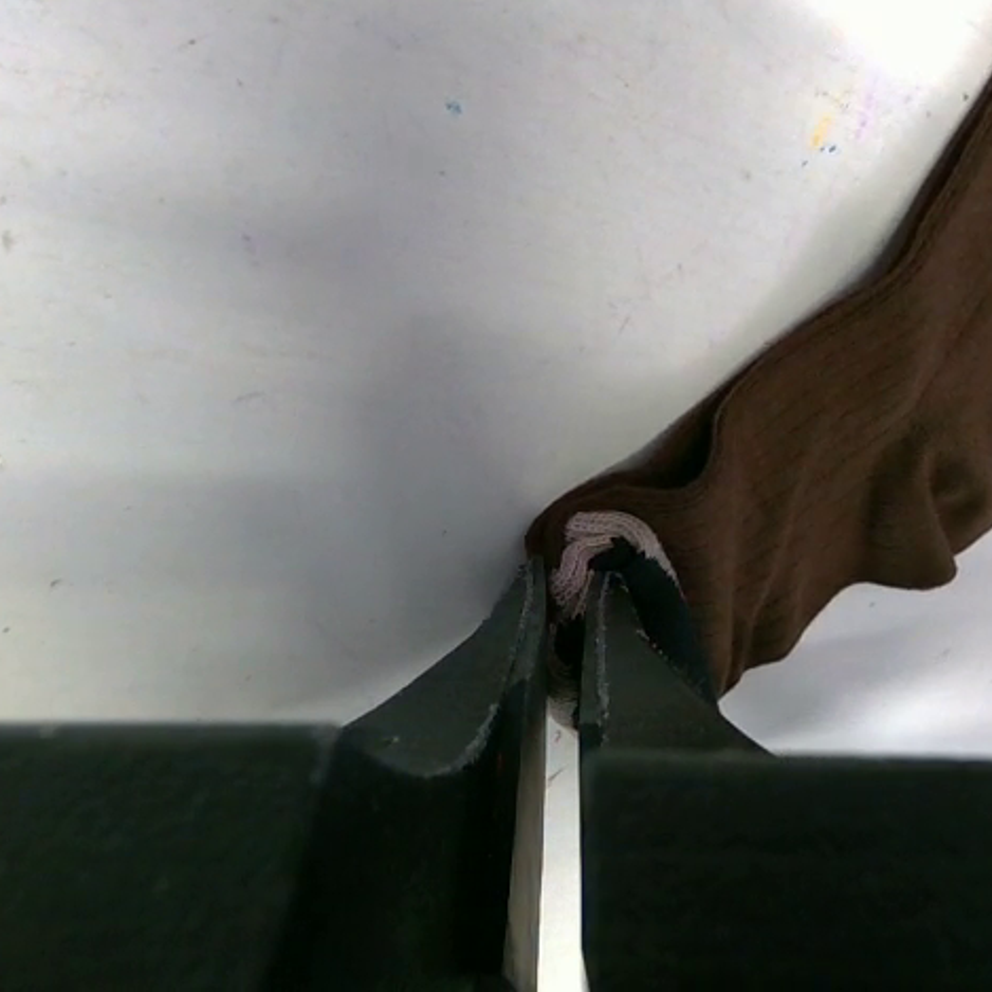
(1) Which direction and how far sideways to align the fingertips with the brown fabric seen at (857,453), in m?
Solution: From here, 0.058m to the right.
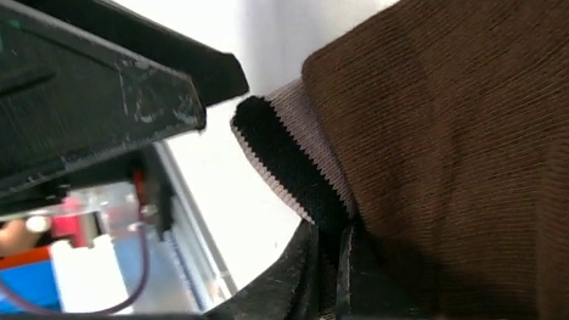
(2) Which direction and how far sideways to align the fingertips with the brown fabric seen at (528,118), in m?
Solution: From here, 0.039m to the right.
